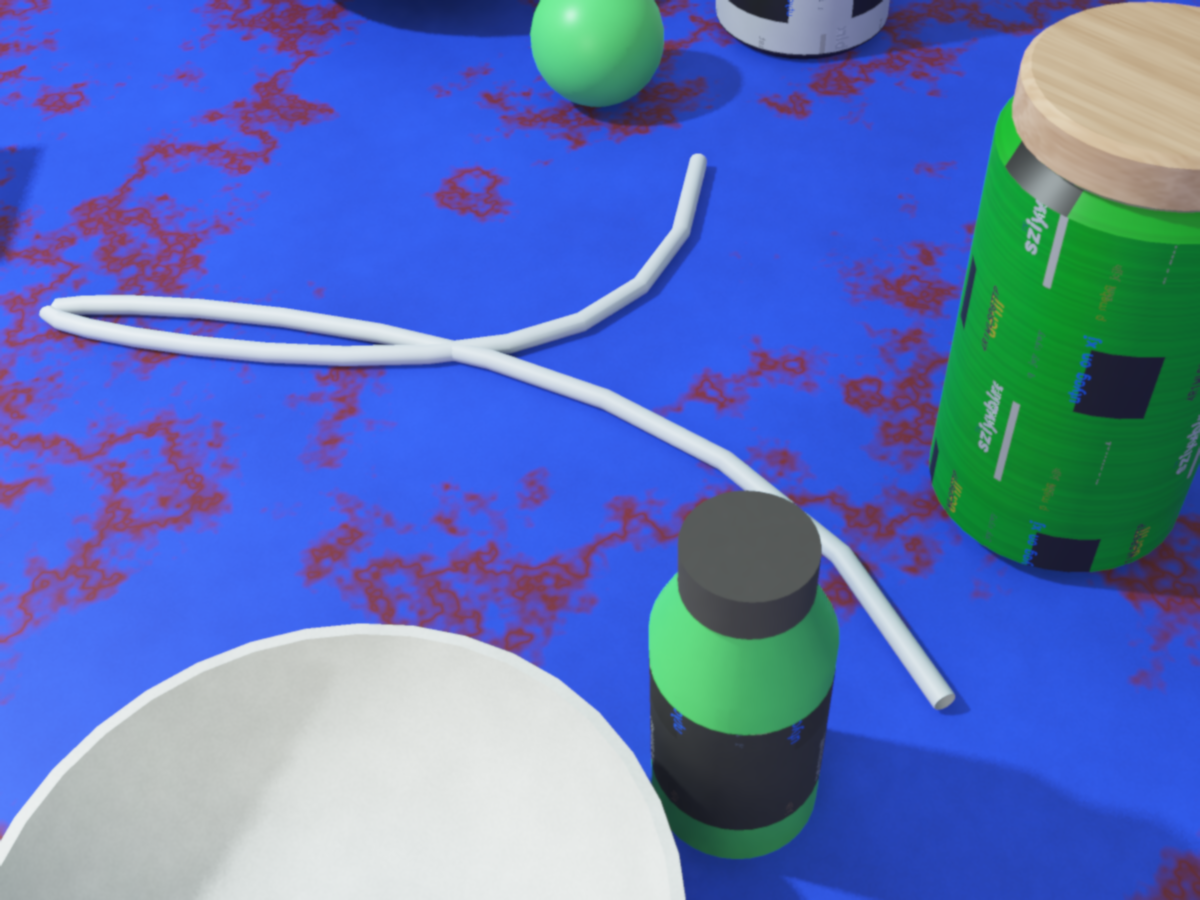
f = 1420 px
**Question:** Please report the distance between the lens and the bottle. Measure in cm. Answer in JSON.
**Answer:** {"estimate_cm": 29.9}

**Question:** Would a 6 cm slot accommodate the bottle widthwise? Answer in JSON.
**Answer:** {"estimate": true}

